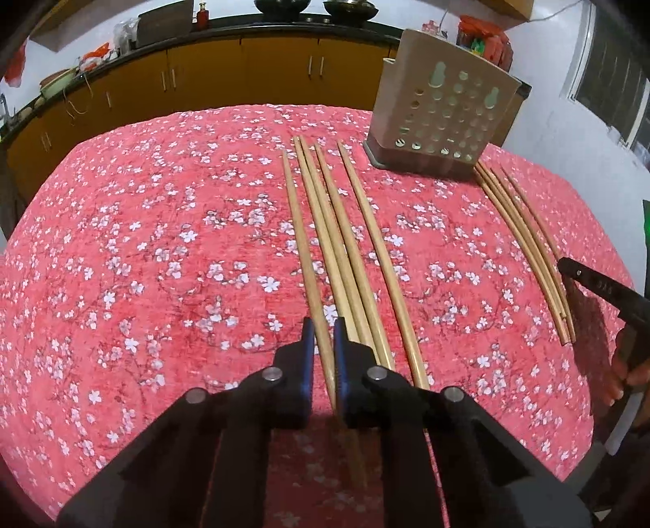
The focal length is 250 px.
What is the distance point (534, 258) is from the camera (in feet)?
0.607

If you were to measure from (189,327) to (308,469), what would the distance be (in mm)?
95

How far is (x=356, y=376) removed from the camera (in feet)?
0.258

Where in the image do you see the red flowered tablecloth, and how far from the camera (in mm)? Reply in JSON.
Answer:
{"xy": [163, 244], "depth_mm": 146}

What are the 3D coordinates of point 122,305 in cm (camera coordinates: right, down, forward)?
(-12.5, 2.5, 11.6)

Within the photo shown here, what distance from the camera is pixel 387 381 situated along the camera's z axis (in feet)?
0.242

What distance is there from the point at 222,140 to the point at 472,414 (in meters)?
0.294

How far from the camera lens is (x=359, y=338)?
12.8 centimetres

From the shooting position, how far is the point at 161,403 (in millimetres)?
91

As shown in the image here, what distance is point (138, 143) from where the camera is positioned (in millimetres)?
224

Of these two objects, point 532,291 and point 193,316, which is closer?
point 193,316

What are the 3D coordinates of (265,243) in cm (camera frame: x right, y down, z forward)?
(-3.8, -1.4, 15.7)

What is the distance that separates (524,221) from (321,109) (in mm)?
308

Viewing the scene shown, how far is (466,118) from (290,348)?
0.799 feet

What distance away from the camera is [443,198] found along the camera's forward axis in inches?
8.42

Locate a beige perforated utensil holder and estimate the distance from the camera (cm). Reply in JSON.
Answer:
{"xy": [443, 118], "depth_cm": 18.1}

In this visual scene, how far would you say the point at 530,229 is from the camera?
0.713ft

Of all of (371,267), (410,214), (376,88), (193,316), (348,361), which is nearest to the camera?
(348,361)
